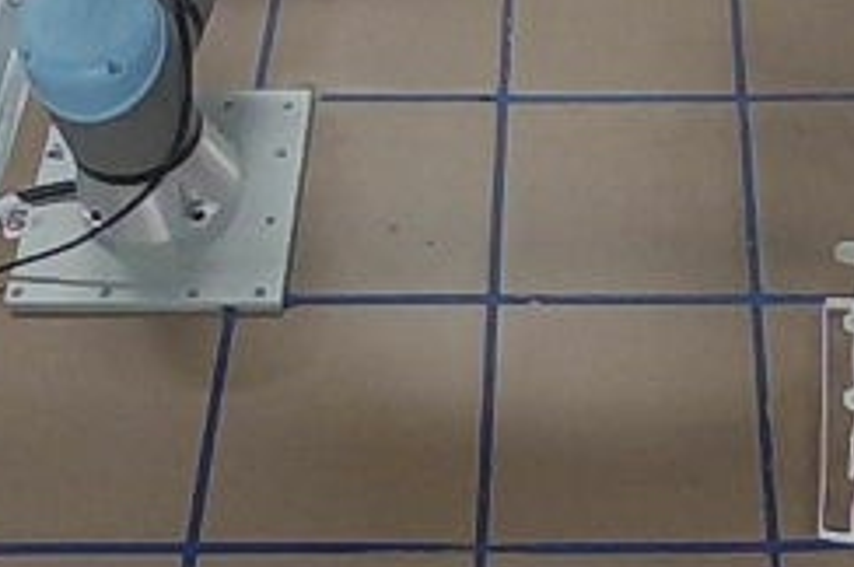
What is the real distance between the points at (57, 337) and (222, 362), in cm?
15.3
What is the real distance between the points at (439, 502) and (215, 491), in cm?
19.0
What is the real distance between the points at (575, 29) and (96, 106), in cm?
50.6
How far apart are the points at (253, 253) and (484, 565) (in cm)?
37.6
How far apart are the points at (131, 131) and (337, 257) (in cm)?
22.0
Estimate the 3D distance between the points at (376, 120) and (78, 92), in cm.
32.3
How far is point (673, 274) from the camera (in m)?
1.196
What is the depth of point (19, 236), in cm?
120.8
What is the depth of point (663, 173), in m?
1.252
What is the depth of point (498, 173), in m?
1.256
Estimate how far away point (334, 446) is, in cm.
111.3
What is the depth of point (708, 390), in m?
1.135
